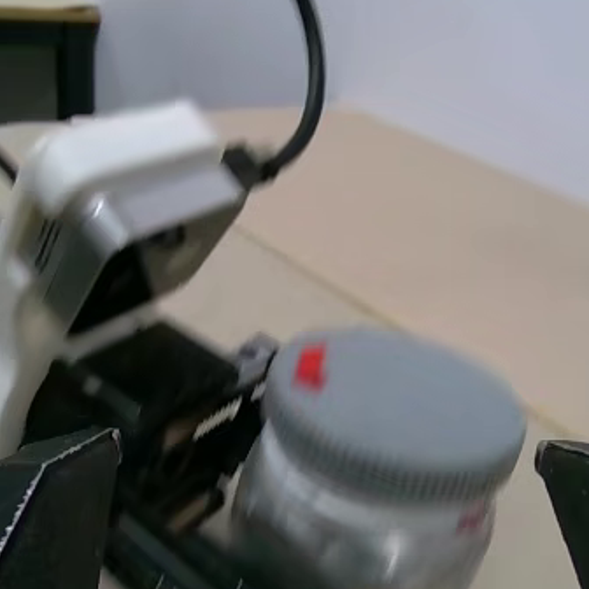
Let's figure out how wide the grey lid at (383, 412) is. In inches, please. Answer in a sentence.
Edge to edge, the grey lid at (383, 412) spans 2 in.
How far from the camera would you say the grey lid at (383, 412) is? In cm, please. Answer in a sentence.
The grey lid at (383, 412) lies at roughly 13 cm from the camera.
